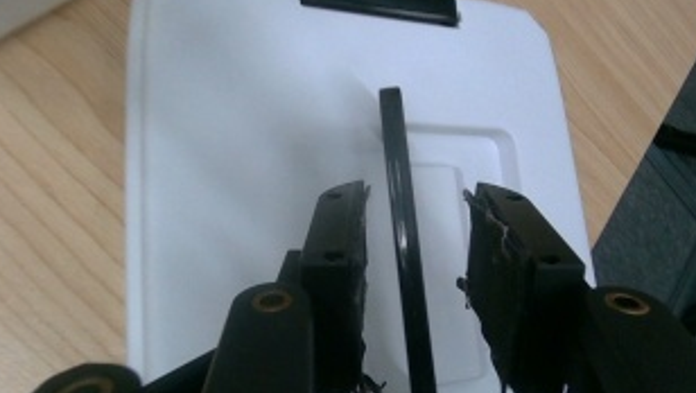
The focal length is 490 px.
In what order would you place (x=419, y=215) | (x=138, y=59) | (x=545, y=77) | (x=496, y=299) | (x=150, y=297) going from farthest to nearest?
(x=545, y=77)
(x=419, y=215)
(x=138, y=59)
(x=150, y=297)
(x=496, y=299)

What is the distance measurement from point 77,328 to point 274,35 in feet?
0.384

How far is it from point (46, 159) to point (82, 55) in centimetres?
4.0

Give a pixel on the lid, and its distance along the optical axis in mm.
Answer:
(231, 102), 164 mm

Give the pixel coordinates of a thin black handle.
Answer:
(401, 213)

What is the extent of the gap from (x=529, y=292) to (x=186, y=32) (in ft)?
0.452

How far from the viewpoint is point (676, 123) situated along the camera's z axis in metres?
1.260

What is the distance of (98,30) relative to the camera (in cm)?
18.1

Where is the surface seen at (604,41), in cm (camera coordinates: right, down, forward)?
(15.1, -9.1, 28.2)

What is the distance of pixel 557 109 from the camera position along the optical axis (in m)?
0.220

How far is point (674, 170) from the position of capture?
1.178 meters

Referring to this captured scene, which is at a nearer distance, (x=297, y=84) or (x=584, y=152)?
(x=297, y=84)

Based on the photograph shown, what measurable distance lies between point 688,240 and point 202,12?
1.330 meters

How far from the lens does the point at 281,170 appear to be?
6.50 inches

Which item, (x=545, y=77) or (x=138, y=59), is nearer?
(x=138, y=59)

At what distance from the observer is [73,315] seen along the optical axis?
160 mm

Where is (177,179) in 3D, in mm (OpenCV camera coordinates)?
(-52, -5, 153)

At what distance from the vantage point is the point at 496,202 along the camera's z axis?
9.6cm

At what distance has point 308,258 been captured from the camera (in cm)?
7.8
